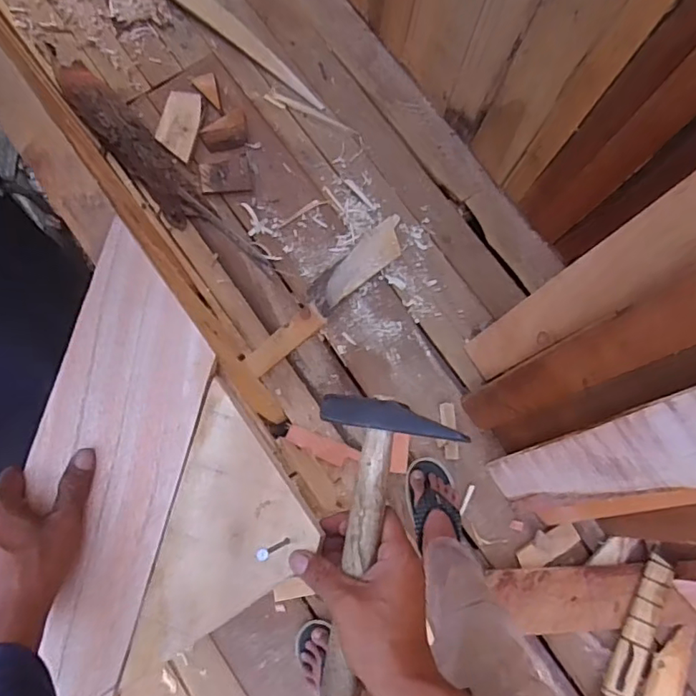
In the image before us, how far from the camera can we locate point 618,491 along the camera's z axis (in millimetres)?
855

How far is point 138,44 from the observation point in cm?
138.6

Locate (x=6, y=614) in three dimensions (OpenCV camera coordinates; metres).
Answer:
(-0.220, 0.171, 0.359)

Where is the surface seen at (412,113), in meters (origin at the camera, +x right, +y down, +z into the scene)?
(0.159, -0.582, 1.384)

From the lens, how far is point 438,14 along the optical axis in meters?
1.19

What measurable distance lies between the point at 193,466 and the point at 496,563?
0.91 metres

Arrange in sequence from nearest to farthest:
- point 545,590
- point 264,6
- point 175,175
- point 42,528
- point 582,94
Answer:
point 42,528 → point 582,94 → point 545,590 → point 175,175 → point 264,6

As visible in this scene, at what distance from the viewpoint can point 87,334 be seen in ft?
1.52

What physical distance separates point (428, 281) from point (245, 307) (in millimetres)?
424

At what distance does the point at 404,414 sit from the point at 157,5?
1.45 m

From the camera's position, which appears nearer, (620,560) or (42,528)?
(42,528)

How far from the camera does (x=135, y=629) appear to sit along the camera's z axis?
42.3 centimetres

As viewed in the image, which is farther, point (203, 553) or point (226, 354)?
point (226, 354)

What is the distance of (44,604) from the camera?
37.9cm

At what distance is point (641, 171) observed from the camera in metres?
1.01

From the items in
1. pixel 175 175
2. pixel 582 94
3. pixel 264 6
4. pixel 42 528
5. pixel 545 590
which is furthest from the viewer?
pixel 264 6

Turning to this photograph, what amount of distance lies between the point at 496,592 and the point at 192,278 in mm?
926

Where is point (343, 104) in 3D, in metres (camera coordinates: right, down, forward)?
(-0.011, -0.600, 1.378)

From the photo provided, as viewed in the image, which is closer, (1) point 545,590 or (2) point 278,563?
(2) point 278,563

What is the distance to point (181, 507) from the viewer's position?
1.433 feet

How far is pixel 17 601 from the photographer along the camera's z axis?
36.6cm

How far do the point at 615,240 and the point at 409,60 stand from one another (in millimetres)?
870

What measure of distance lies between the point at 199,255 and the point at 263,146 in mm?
311
